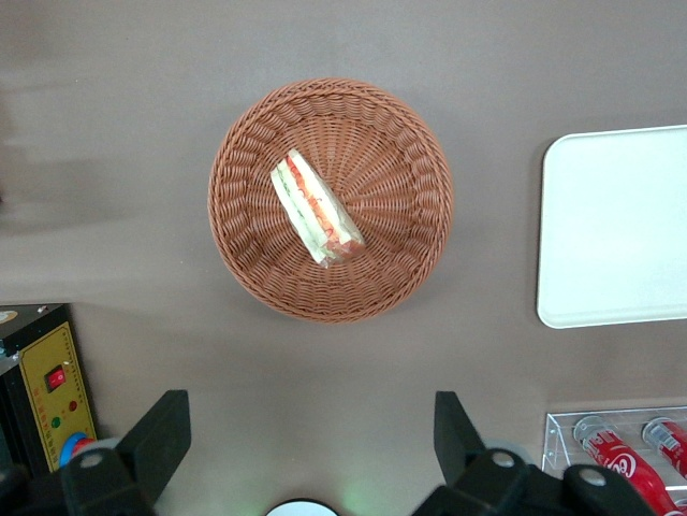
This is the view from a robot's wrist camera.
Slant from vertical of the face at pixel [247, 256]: 31°
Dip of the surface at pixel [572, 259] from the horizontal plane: 0°
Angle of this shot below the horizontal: 75°
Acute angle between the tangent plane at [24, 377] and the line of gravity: 1°
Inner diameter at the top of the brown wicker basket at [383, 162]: 10.8 inches
